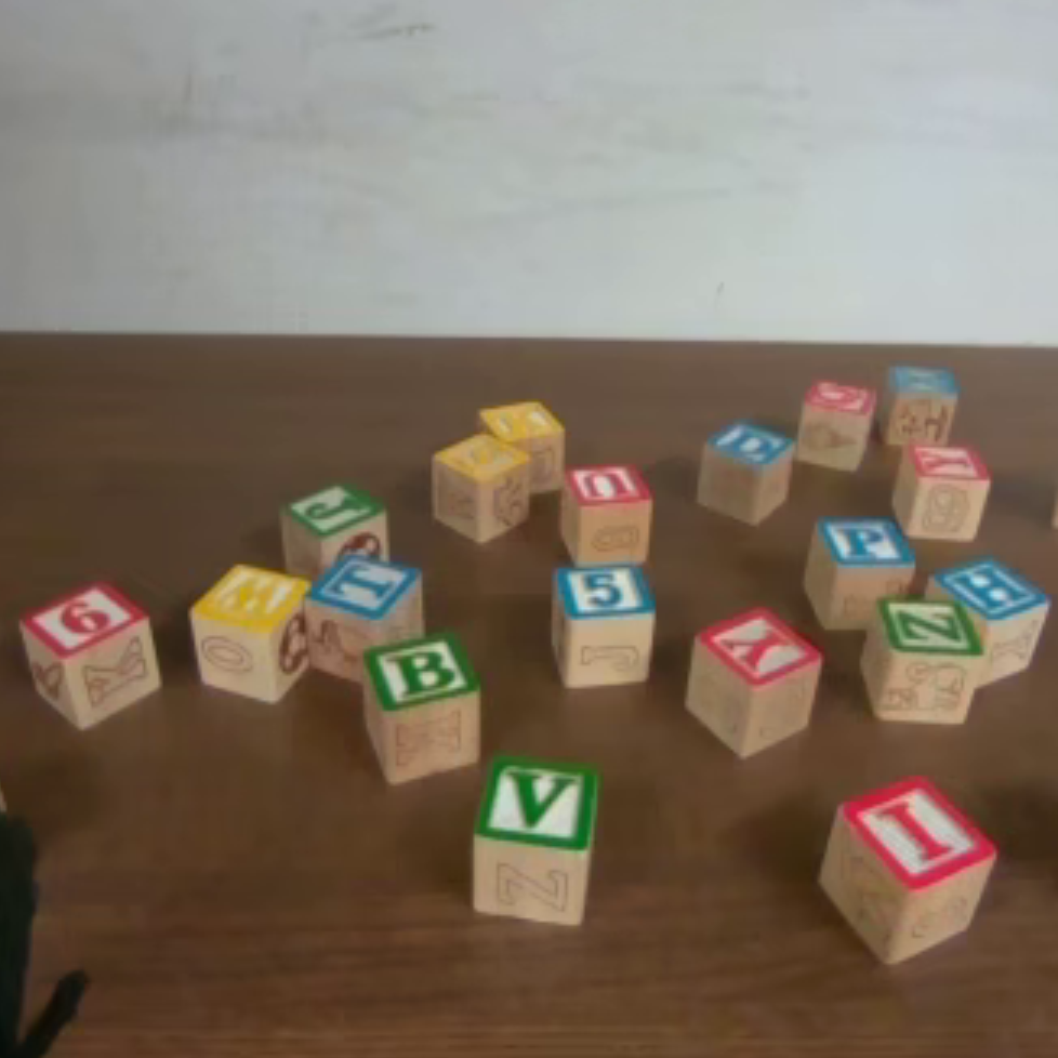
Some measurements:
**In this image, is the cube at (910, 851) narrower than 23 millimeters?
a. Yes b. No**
b

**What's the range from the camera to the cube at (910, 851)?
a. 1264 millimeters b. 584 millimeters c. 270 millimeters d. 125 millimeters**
c

